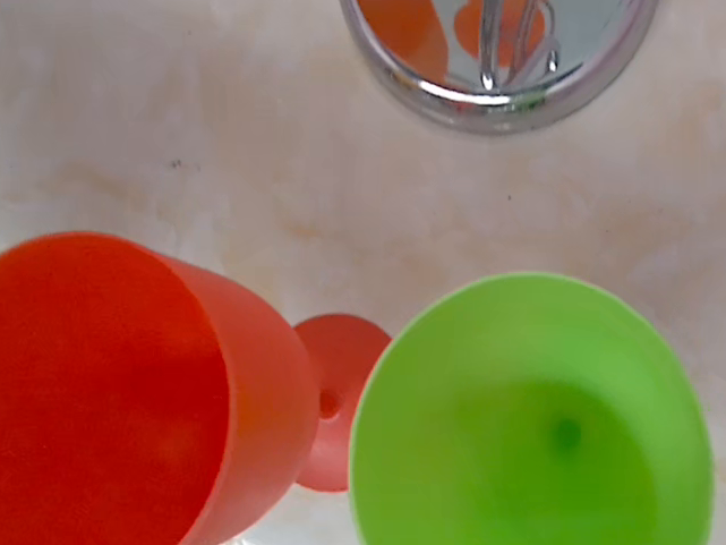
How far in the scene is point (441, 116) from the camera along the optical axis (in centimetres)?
35.2

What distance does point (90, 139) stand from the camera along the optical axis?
1.362 feet

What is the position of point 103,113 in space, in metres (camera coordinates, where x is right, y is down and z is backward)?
(-0.116, -0.069, -0.414)

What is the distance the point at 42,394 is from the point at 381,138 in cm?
18.5

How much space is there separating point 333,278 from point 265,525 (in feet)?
0.359

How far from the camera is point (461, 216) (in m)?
0.347

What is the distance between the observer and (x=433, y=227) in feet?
1.152

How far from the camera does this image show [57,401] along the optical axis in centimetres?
23.7

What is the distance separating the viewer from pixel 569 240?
12.95 inches

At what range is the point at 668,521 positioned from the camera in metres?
0.171

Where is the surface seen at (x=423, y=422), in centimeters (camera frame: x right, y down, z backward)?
(1.7, 3.7, -19.9)

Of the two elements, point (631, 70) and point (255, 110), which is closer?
point (631, 70)

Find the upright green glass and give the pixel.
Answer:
(530, 475)

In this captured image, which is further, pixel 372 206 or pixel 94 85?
pixel 94 85

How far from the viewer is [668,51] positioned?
1.065 feet

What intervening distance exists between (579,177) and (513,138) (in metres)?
0.035

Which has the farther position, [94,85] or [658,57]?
[94,85]
